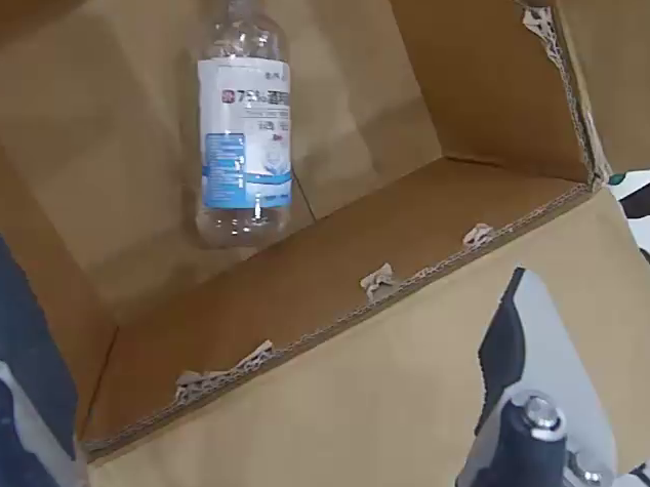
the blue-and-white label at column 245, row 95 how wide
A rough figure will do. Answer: 0.05 metres
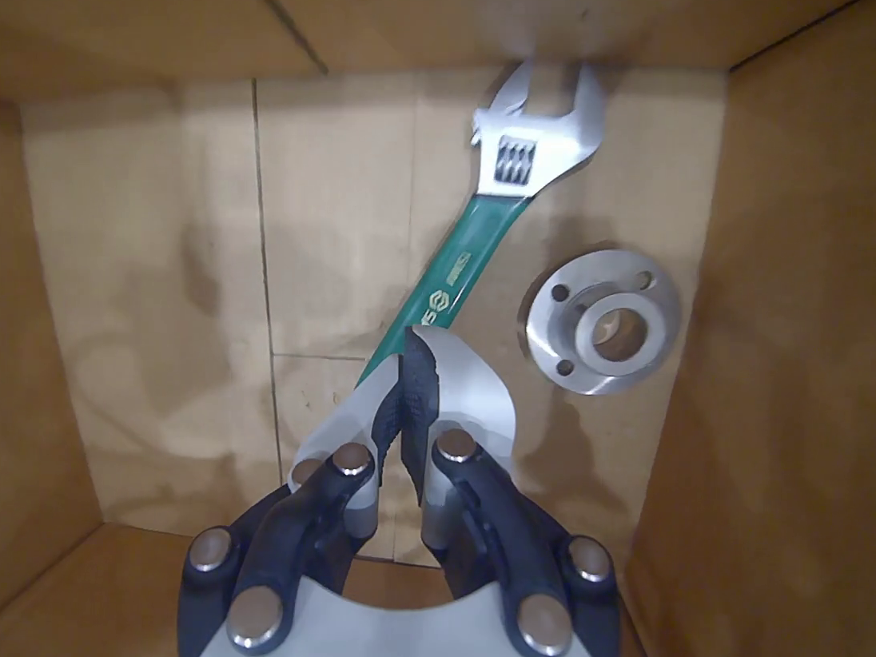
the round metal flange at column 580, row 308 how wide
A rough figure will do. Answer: 0.06 metres
